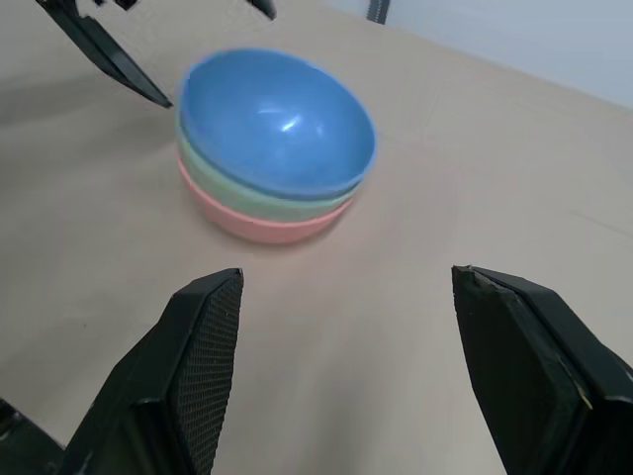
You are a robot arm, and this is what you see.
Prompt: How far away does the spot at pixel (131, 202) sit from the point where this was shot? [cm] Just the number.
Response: 30

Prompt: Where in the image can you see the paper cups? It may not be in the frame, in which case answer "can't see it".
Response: can't see it

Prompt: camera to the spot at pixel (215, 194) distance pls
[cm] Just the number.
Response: 26

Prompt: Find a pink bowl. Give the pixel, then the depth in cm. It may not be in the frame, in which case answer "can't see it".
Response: (266, 225), 27 cm

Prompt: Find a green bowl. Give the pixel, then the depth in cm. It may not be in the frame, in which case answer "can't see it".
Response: (259, 194), 25 cm

